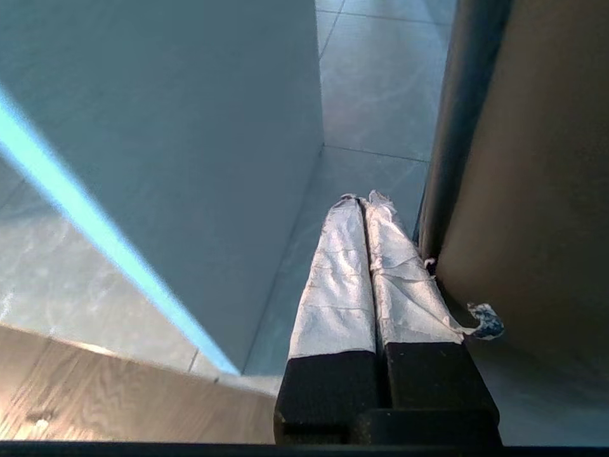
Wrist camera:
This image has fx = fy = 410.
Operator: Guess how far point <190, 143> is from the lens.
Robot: About 17 inches
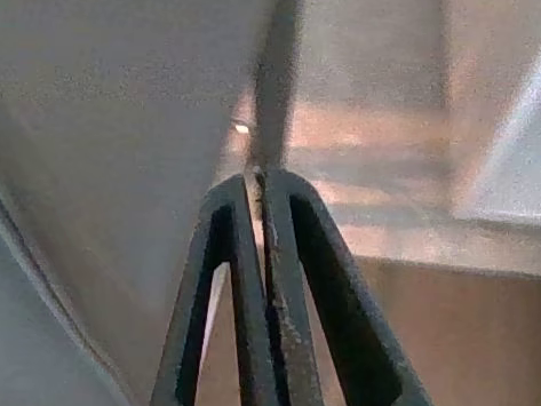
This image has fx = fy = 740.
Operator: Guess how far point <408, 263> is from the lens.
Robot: About 36 inches
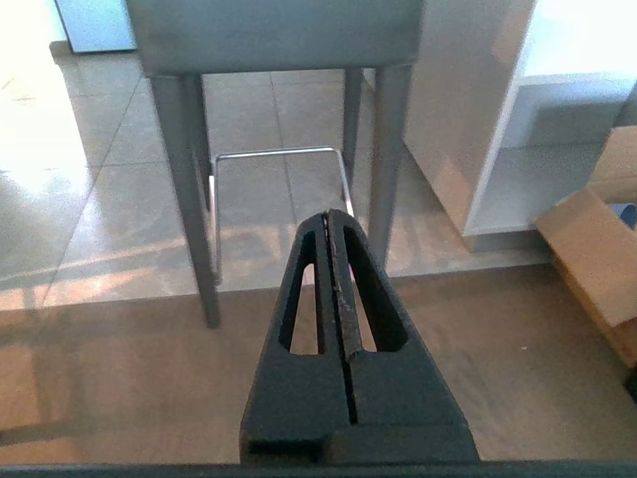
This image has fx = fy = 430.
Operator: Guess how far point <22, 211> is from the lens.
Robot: About 46 inches
